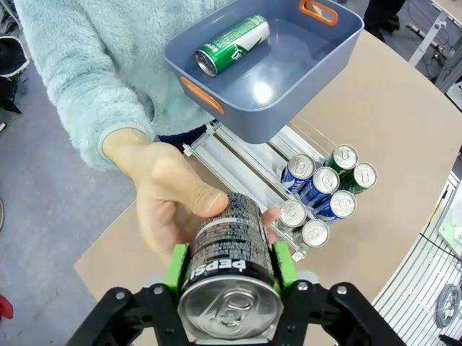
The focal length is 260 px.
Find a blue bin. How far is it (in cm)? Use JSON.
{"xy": [255, 96], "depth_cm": 39.8}
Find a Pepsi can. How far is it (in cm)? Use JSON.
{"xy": [299, 169], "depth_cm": 47.4}
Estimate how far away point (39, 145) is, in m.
1.714
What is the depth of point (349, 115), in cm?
64.9
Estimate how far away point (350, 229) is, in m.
0.567
